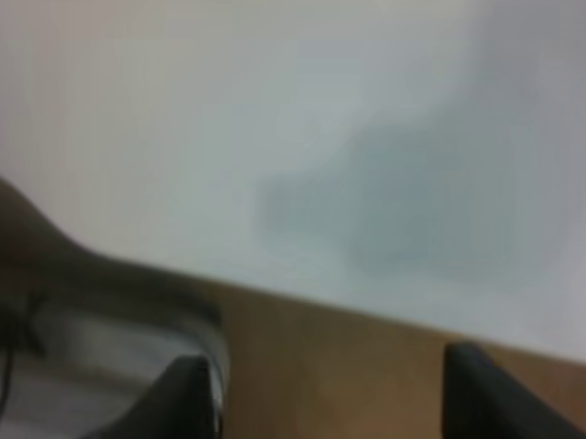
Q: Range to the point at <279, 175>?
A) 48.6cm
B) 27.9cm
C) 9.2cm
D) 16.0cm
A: B) 27.9cm
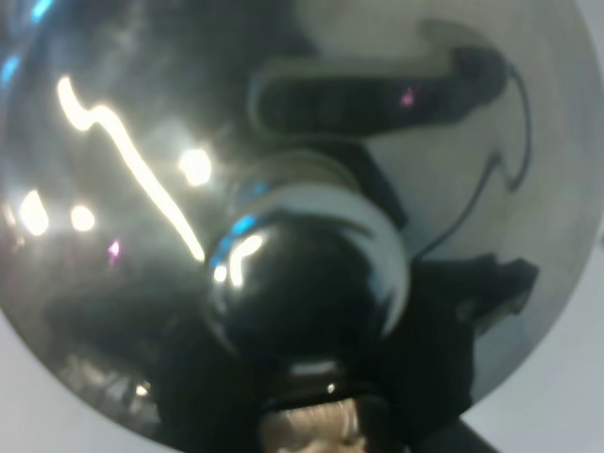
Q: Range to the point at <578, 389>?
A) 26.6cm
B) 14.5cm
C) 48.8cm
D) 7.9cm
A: A) 26.6cm
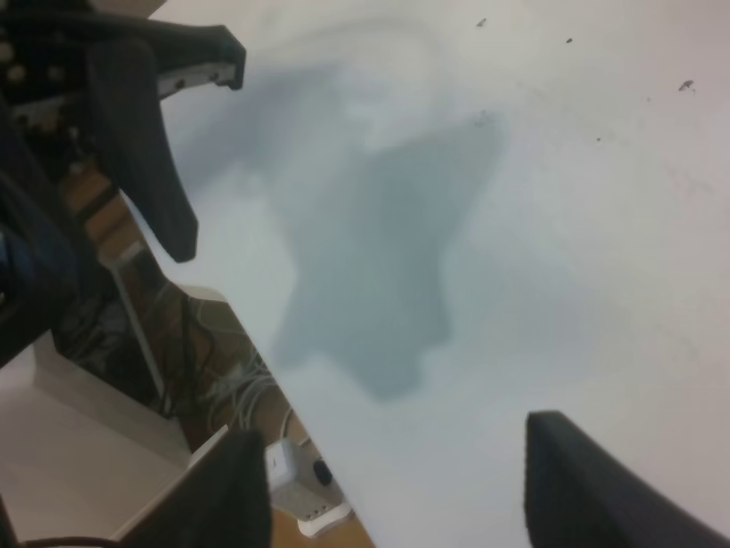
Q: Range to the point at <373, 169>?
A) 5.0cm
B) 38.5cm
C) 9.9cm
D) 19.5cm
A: B) 38.5cm
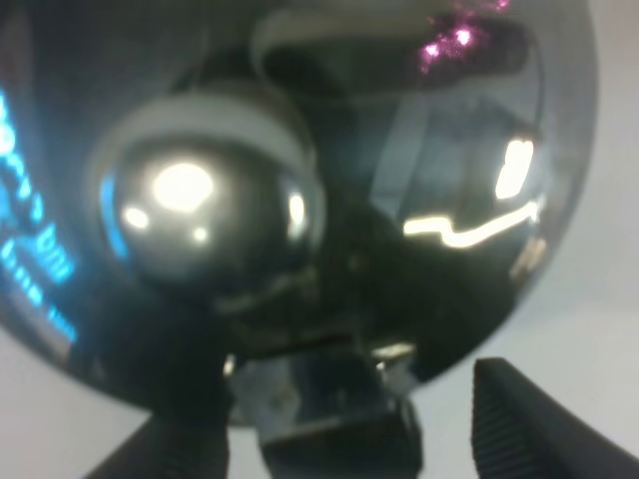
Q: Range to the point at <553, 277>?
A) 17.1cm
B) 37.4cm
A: A) 17.1cm
